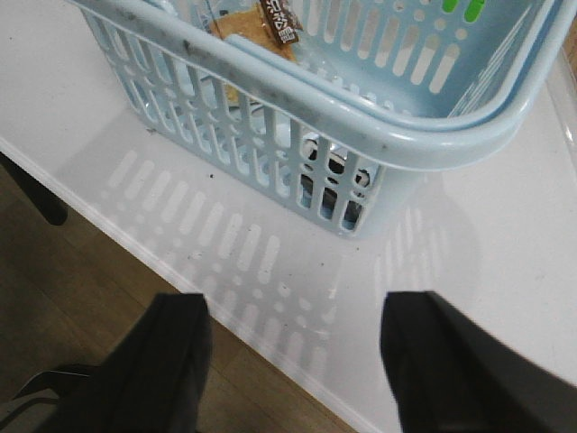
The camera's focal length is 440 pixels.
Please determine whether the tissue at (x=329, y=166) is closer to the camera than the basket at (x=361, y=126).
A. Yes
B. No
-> B. No
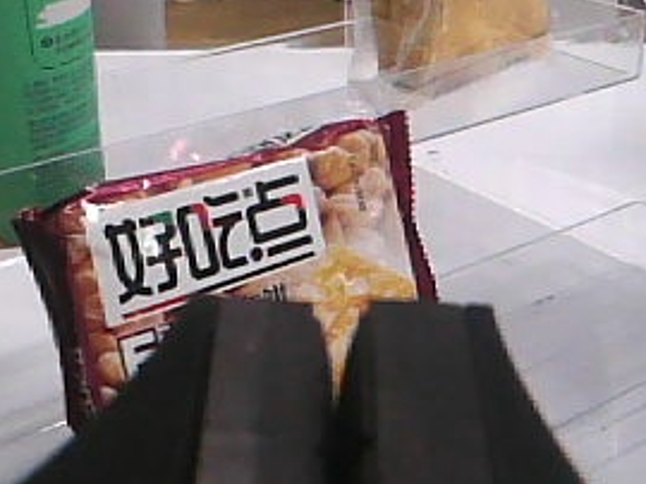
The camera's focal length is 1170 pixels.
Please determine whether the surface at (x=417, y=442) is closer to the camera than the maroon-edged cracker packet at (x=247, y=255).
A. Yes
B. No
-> A. Yes
